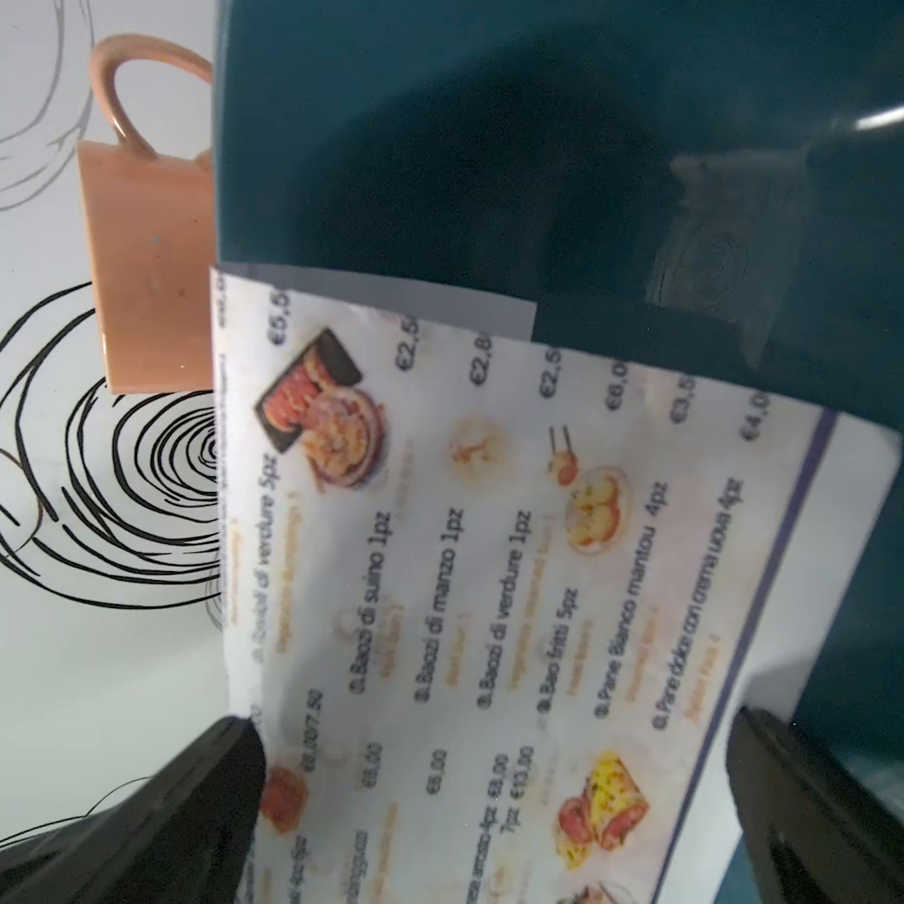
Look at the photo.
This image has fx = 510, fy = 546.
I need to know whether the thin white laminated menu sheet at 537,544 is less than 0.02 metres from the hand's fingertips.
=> No
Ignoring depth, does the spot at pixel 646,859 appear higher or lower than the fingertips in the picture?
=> Lower
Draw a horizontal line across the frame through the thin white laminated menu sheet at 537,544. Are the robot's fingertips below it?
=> Yes
